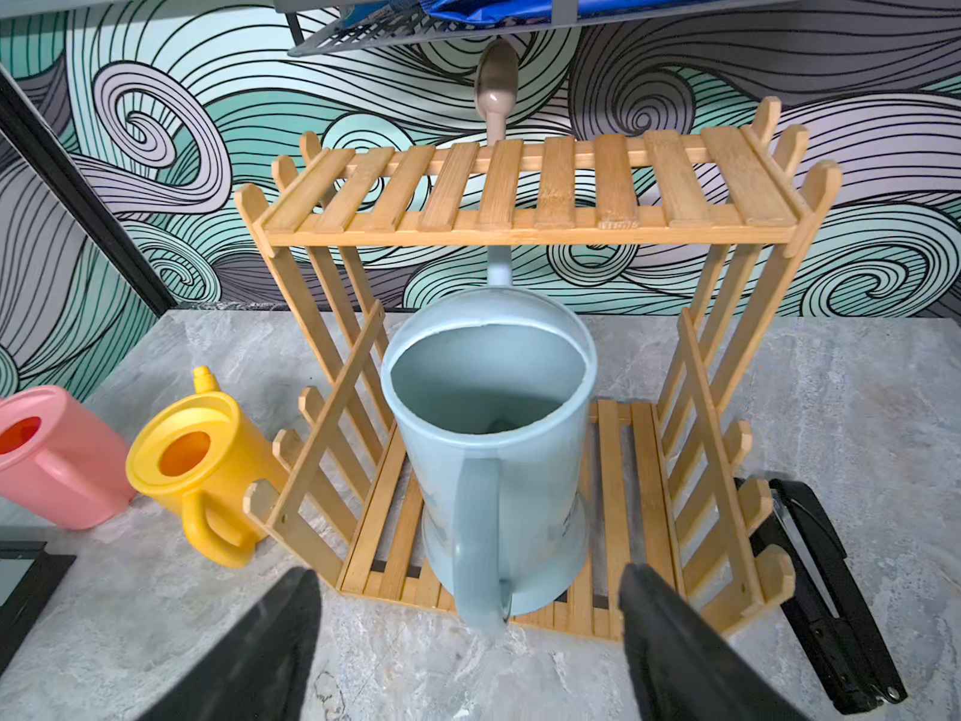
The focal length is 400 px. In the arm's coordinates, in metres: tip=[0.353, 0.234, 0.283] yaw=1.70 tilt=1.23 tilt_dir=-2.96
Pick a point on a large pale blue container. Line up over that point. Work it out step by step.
Large pale blue container: pixel (492, 437)
Spot straight below the gripper: (507, 711)
Offset right in the image: about 0.005 m (as if seen from straight overhead; perspective puts the point's pixel left of the landing spot)
Offset up in the image: about 0.080 m
Image right, in the arm's axes = (cos(yaw), sin(yaw)) = (cos(1.70), sin(1.70)) = (-0.129, 0.992)
Image up, in the arm's axes = (-sin(yaw), cos(yaw)) = (-0.992, -0.129)
Move = offset right * image right + offset up * image up = 0.005 * (-0.129, 0.992) + 0.080 * (-0.992, -0.129) = (-0.080, -0.005) m
New position = tip + move = (0.353, 0.234) + (-0.080, -0.005) = (0.273, 0.229) m
Length of the move = sqrt((-0.080)^2 + (-0.005)^2) = 0.080 m
Lined up to begin with (within 0.02 m)? 0.080 >= 0.02, so no
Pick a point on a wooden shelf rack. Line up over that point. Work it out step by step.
Wooden shelf rack: pixel (557, 193)
Spot straight below the gripper: (507, 711)
Offset right in the image: about 0.049 m
Offset up in the image: about 0.186 m
Image right, in the arm's axes = (cos(yaw), sin(yaw)) = (cos(1.70), sin(1.70)) = (-0.129, 0.992)
Image up, in the arm's axes = (-sin(yaw), cos(yaw)) = (-0.992, -0.129)
Move = offset right * image right + offset up * image up = 0.049 * (-0.129, 0.992) + 0.186 * (-0.992, -0.129) = (-0.191, 0.025) m
New position = tip + move = (0.353, 0.234) + (-0.191, 0.025) = (0.162, 0.259) m
Length of the move = sqrt((-0.191)^2 + 0.025^2) = 0.193 m
Lined up to begin with (within 0.02 m)? 0.193 >= 0.02, so no
